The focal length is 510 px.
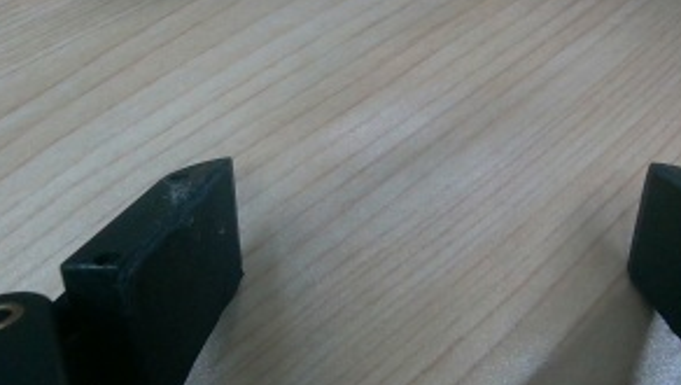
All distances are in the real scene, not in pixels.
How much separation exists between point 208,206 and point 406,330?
0.142 feet

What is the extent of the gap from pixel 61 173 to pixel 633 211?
12.4cm

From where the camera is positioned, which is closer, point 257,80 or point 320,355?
point 320,355

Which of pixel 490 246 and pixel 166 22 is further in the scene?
pixel 166 22

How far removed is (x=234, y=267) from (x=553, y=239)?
64 mm

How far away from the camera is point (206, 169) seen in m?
0.086

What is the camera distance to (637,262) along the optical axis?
0.305 ft

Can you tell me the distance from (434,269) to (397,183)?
0.067ft

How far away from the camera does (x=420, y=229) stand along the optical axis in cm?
10.3

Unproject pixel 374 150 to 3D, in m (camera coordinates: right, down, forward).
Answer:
(0.008, -0.009, 0.112)

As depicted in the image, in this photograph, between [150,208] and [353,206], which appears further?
[353,206]

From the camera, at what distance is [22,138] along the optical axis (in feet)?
0.396

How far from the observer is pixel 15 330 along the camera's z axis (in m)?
0.061

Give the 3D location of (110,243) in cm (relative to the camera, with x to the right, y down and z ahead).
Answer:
(-2.9, 0.6, 6.6)

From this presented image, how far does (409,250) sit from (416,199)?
1.1cm

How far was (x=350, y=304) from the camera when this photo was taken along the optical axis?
9.8 centimetres

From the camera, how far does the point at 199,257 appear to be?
0.078 m

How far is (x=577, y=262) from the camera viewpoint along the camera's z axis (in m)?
0.098

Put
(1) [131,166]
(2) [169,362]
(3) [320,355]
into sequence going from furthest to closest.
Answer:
(1) [131,166]
(3) [320,355]
(2) [169,362]

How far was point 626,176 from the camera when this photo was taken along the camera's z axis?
0.105m

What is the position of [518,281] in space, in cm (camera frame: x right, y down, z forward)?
(3.5, 1.8, 9.7)

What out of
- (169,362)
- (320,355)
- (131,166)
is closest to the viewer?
(169,362)

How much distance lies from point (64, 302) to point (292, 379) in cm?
4.2
